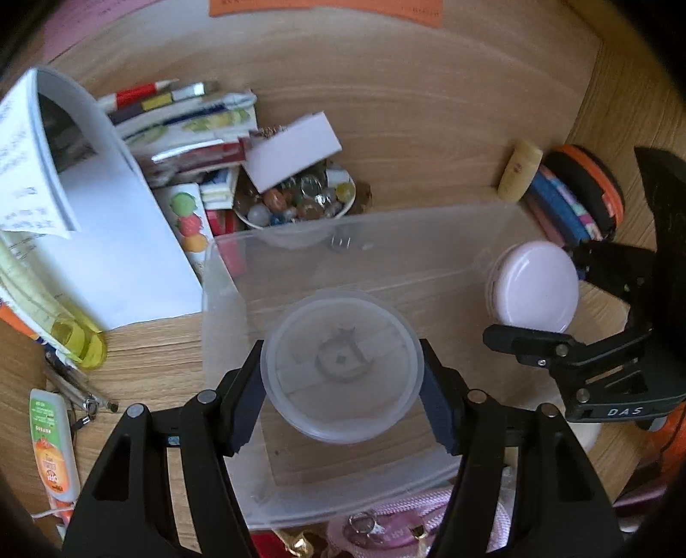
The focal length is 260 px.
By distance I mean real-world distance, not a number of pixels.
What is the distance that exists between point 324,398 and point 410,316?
14.4 centimetres

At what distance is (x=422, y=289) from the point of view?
0.231m

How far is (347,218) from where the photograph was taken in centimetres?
17.0

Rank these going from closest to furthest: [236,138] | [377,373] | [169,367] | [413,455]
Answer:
[377,373]
[236,138]
[413,455]
[169,367]

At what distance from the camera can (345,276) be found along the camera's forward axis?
0.727 feet

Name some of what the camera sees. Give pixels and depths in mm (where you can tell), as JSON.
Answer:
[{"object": "clear bin", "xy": [223, 301]}, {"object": "translucent tub", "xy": [341, 365], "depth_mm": 94}]

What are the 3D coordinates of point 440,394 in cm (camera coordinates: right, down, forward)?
(3.3, 3.9, 7.7)

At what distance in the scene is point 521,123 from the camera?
10.41 inches

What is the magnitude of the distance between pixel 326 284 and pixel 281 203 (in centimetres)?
7.8

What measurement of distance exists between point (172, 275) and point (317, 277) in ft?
0.377

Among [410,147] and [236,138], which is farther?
[410,147]

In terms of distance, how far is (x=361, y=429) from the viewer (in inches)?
3.11

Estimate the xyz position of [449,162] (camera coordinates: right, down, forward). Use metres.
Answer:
(0.140, -0.151, 0.303)

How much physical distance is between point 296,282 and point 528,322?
0.170 m

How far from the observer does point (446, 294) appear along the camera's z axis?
0.229 m

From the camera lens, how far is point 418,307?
0.220 m

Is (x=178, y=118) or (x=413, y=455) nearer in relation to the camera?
(x=178, y=118)

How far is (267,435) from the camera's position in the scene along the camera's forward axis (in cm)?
15.2
